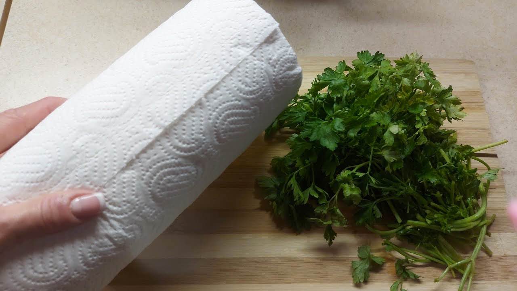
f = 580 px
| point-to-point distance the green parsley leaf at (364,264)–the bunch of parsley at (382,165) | 8 cm |
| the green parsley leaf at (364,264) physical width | 3 cm |
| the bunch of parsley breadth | 16 cm |
